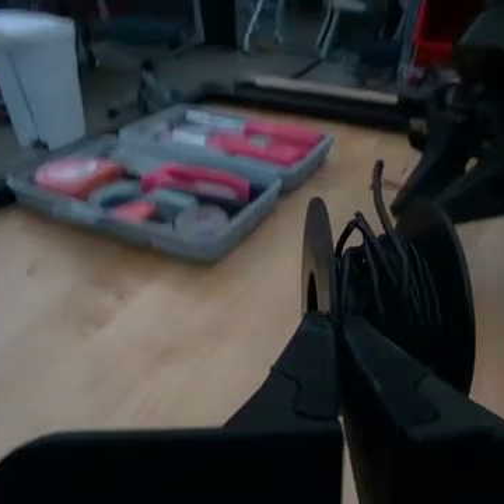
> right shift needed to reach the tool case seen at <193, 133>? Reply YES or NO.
NO
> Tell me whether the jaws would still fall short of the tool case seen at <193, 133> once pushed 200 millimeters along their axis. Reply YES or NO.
YES
